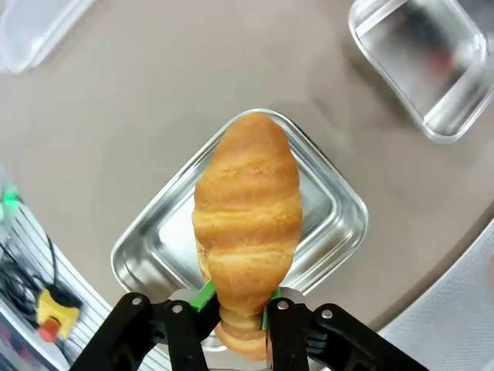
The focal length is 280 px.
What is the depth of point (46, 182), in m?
0.255
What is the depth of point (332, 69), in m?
0.218
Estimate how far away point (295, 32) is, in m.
0.213
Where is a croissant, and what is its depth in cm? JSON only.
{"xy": [248, 210], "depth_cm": 10.8}
